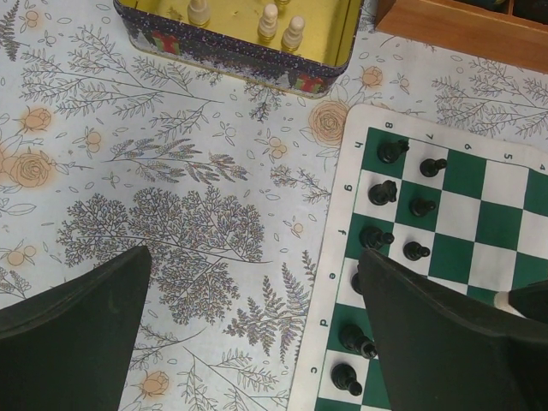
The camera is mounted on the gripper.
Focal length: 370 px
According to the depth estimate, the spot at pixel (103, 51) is 29 cm from the camera.
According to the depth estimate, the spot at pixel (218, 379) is 28 cm from the camera.
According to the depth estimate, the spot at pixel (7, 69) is 27 cm from the camera.
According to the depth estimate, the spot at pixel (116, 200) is 28 cm from the camera.
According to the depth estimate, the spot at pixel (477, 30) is 30 cm from the camera.
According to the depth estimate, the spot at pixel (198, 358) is 27 cm from the camera.
